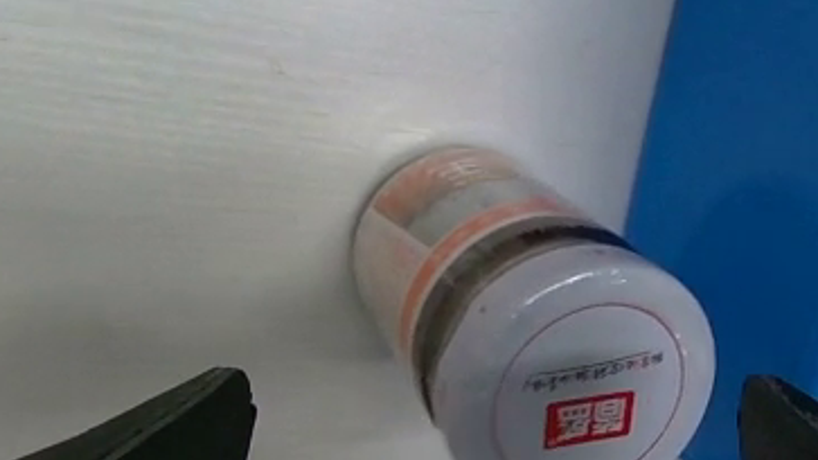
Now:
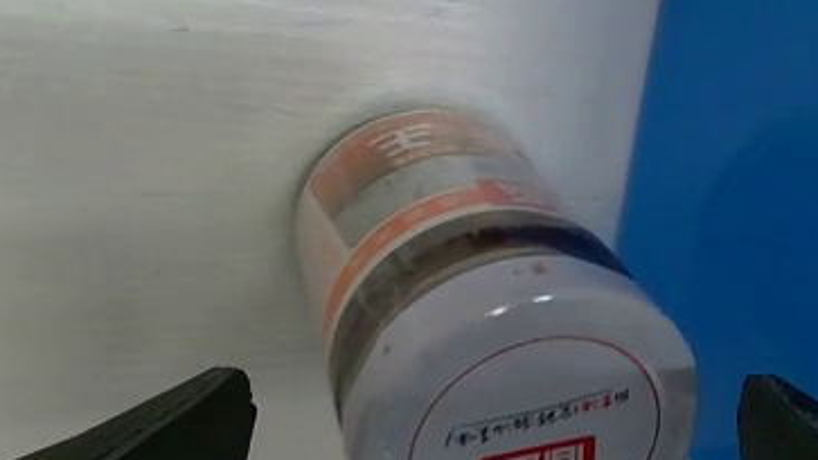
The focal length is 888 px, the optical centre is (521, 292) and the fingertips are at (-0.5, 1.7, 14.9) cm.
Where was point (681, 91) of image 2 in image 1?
[679, 144]
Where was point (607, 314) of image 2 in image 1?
[648, 288]
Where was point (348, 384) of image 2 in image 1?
[441, 344]
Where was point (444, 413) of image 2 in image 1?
[524, 363]
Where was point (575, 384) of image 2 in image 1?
[622, 345]
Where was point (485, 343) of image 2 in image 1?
[557, 306]
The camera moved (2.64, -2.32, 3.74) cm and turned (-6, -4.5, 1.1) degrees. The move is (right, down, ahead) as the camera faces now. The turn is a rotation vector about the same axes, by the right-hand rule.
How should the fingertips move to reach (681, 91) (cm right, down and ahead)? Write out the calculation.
In image 1: (679, 144)
Lens distortion: small
With the camera's turn undone = (679, 144) rotated by (6, 4.5, -1.1) degrees = (753, 39)
Parallax in x = 753 − 681 = 72 px
Pixels from centre = 753 − 521 = 232 px
Depth = (focal length × move right − pixels from centre × move ahead) / parallax = (888 × 2.64 − 232 × 3.74) / 72 = (2344.32 − 867.68) / 72 = 1476.64 / 72 = 20.5 cm
Right of the camera = (x − centre x) × depth / focal length = (681 − 521) × 20.5 / 888 = 3.7 cm
Down from the camera = (y − centre y) × depth / focal length = (91 − 292) × 20.5 / 888 = -4.6 cm
From the fingertips = (right, down, depth) − fingertips = (3.7, -4.6, 20.5) − (-0.5, 1.7, 14.9) = (4.2, -6.3, 5.6) cm
Would the fingertips close on that exact spot? no
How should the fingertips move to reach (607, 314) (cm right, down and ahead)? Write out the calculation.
In image 1: (648, 288)
Lens distortion: small
With the camera's turn undone = (648, 288) rotated by (6, 4.5, -1.1) degrees = (720, 191)
Parallax in y = 191 − 314 = -123 px
Pixels from centre = 191 − 292 = -101 px
Depth = (focal length × move down − pixels from centre × move ahead) / parallax = (888 × (-2.32) − (-101) × 3.74) / (-123) = (-2060.16 − (-377.74)) / (-123) = -1682.42 / (-123) = 13.7 cm
Right of the camera = (x − centre x) × depth / focal length = (607 − 521) × 13.7 / 888 = 1.3 cm
Down from the camera = (y − centre y) × depth / focal length = (314 − 292) × 13.7 / 888 = 0.3 cm
From the fingertips = (right, down, depth) − fingertips = (1.3, 0.3, 13.7) − (-0.5, 1.7, 14.9) = (1.8, -1.4, -1.2) cm
Would the fingertips close on that exact spot? maybe
